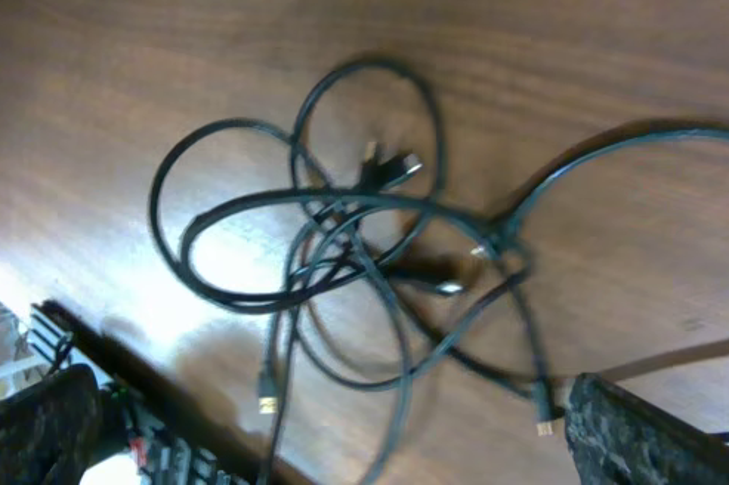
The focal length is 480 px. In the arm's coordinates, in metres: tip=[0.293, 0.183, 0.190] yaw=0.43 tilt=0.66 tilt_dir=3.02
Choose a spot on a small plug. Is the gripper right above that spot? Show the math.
Small plug: pixel (268, 391)
Going straight down, the gripper lands at: (543, 249)
Gap right in the image ≈ -0.204 m
Gap up in the image ≈ -0.136 m
Image right, in the arm's axes = (cos(yaw), sin(yaw)) = (cos(0.43), sin(0.43)) = (0.909, 0.417)
Image up, in the arm's axes = (-sin(yaw), cos(yaw)) = (-0.417, 0.909)
Move = gap right × image right + gap up × image up = -0.204 × (0.909, 0.417) + (-0.136) × (-0.417, 0.909) = (-0.129, -0.209) m
Goal = tip + move = (0.293, 0.183) + (-0.129, -0.209) = (0.164, -0.026) m
Length of the move = √((-0.129)² + (-0.209)²) = 0.246 m
Lined up (within 0.02 m)? 0.246 ≥ 0.02, so no
